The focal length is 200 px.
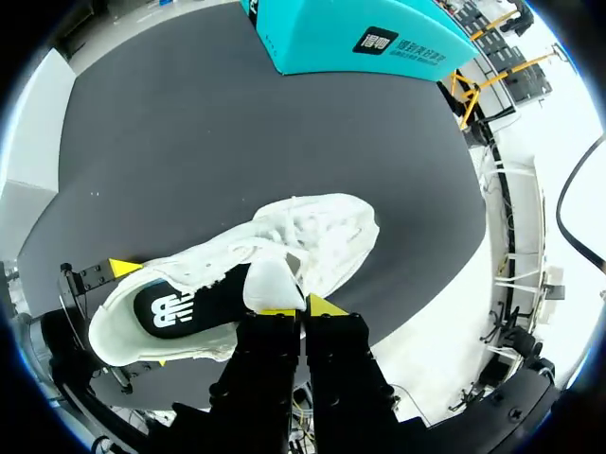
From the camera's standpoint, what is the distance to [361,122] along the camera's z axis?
0.248 m

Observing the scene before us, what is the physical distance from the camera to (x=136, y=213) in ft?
0.570

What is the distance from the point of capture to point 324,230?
0.548ft

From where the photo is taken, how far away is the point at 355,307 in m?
0.237

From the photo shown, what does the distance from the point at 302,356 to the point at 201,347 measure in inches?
5.46

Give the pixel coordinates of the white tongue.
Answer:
(270,285)

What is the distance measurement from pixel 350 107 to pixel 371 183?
115 mm

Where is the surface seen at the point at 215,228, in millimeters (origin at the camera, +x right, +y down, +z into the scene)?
(-95, 6, 199)

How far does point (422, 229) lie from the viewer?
0.886 feet

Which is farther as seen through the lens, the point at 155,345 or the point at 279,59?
the point at 279,59

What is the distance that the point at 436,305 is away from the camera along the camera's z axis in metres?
1.274

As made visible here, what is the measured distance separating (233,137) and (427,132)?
0.320m

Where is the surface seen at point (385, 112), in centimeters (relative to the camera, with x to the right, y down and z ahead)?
(12.7, -17.4, 26.1)

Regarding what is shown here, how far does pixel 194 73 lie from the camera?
0.190 m

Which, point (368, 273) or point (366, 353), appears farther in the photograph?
point (368, 273)

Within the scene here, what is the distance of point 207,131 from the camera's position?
0.198m

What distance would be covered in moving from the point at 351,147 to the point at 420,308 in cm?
27.6

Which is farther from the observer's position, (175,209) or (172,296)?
(175,209)
